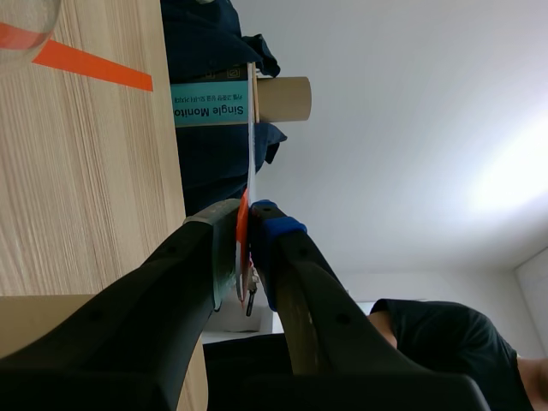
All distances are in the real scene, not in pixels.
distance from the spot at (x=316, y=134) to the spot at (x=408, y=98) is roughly 13.0 inches
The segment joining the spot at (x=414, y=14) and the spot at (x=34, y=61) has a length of 35.8 inches.
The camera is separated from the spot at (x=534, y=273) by 78.1 inches.
